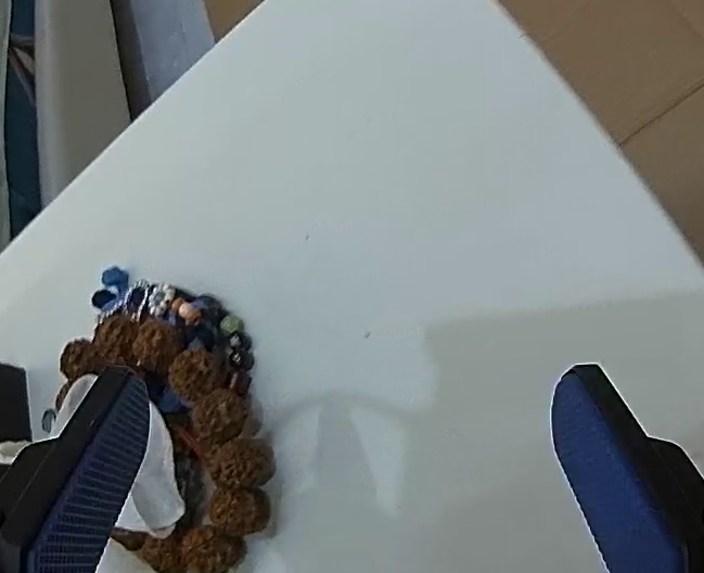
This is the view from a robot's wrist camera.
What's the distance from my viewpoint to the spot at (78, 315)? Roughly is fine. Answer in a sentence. The camera's distance to the spot at (78, 315) comes out to 31 cm.
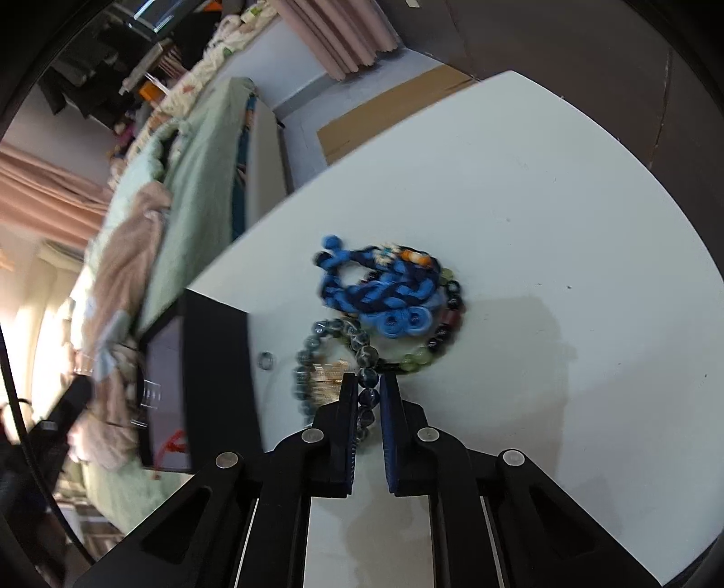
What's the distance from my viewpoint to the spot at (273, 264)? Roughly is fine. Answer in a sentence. The camera's distance to the spot at (273, 264) comes out to 20 cm.
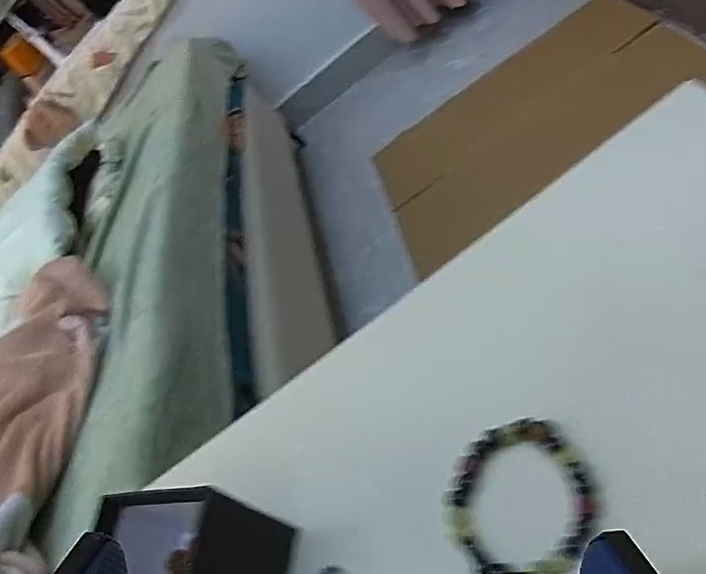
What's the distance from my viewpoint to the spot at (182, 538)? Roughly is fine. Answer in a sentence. The camera's distance to the spot at (182, 538) comes out to 27 cm.
